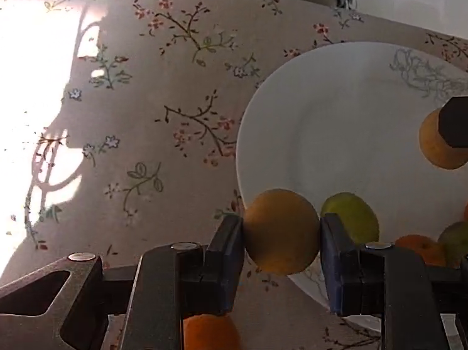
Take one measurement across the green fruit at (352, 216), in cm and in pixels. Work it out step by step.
Real span ≈ 3.2 cm
Endpoints: (329, 198), (379, 237)
Span in the image = √((379 − 329)² + (237 − 198)²) = 63 px
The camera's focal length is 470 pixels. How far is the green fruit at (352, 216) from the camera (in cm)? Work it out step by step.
Depth = focal length × real span ÷ span in the image = 470 × 3.2 ÷ 63 = 23.9 cm
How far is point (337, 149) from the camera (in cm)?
28.3
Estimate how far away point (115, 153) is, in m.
0.261
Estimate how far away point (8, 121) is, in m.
0.260
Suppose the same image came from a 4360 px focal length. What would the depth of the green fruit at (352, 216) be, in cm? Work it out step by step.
Depth = focal length × real span ÷ span in the image = 4360 × 3.2 ÷ 63 = 221.5 cm
